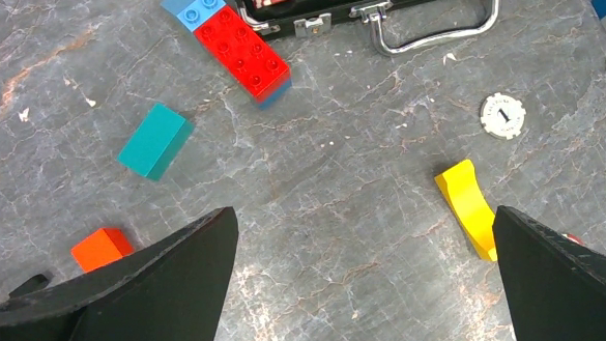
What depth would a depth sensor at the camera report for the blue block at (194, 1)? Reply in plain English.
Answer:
From where the picture was taken, the blue block at (194, 1) is about 31.0 cm away.
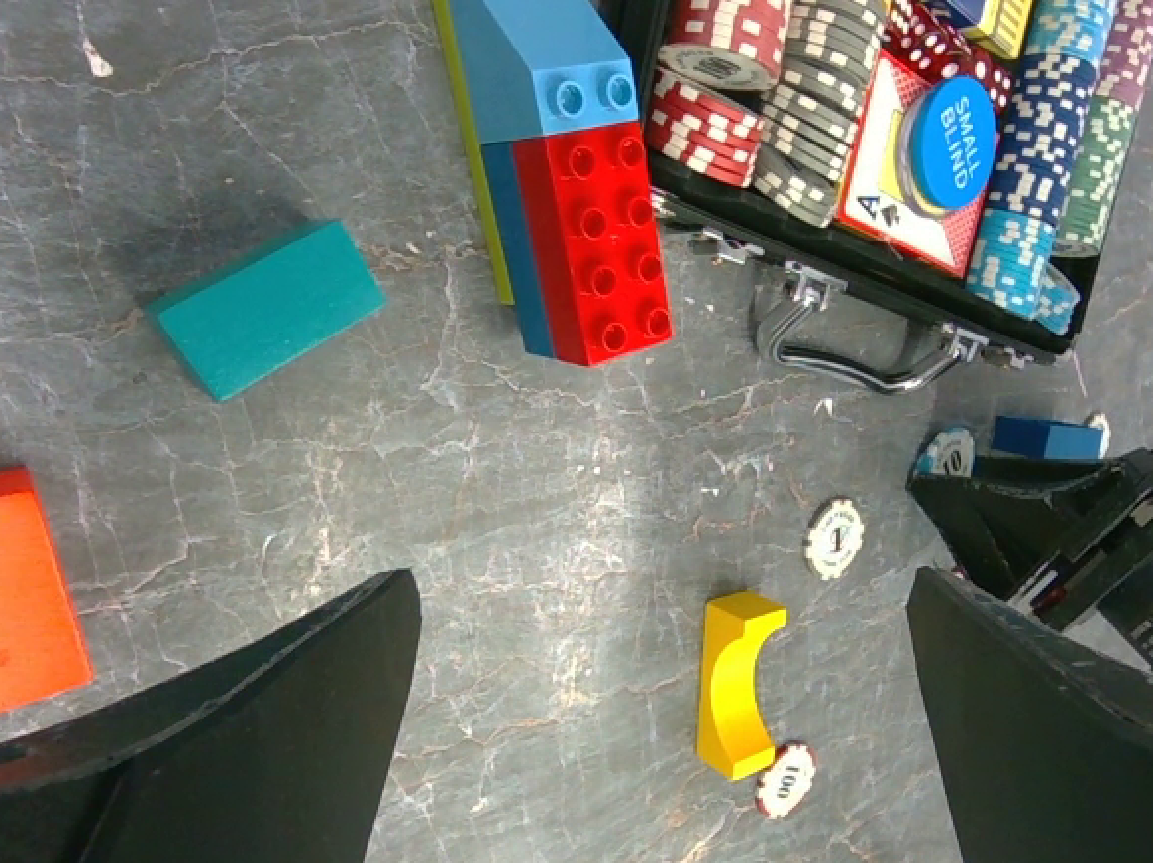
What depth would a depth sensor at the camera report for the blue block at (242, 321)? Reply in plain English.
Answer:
From where the picture was taken, the blue block at (242, 321) is about 21.0 cm away.
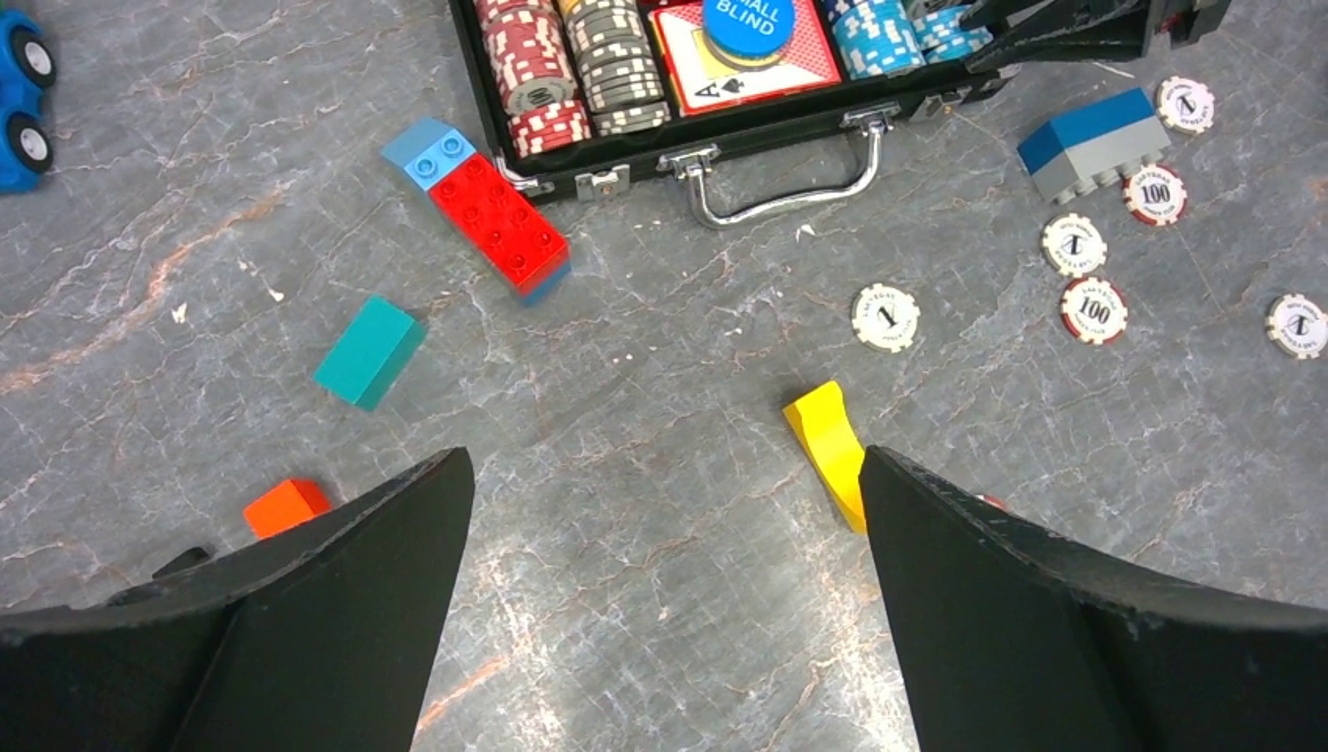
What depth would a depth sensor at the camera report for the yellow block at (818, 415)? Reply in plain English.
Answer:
From where the picture was taken, the yellow block at (818, 415) is about 34.5 cm away.
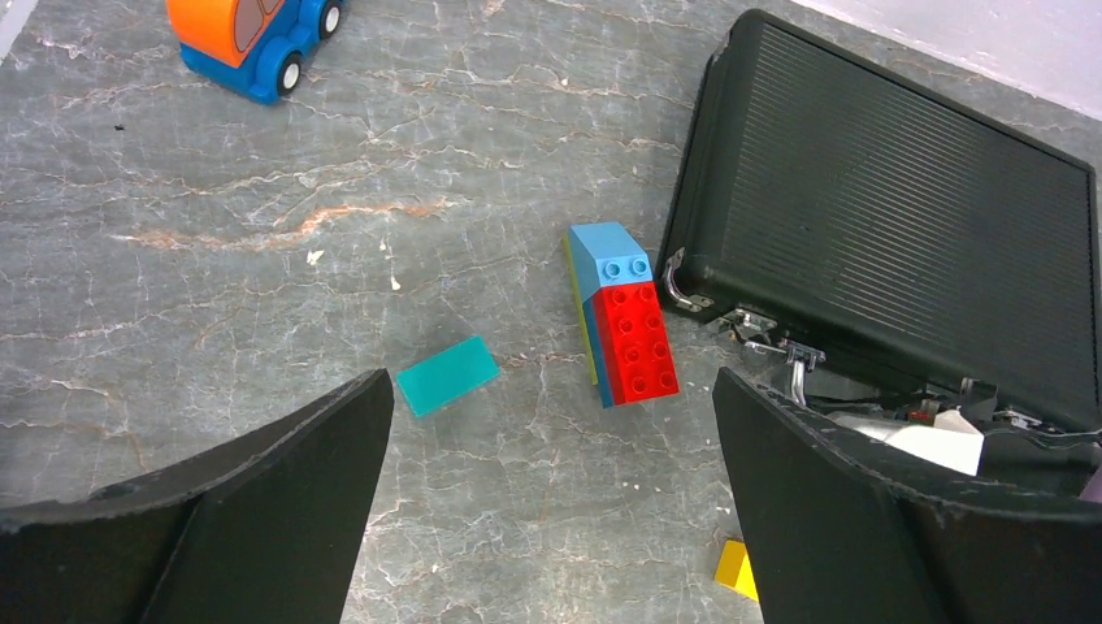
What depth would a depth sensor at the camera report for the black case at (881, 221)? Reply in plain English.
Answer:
From where the picture was taken, the black case at (881, 221) is about 34.7 cm away.
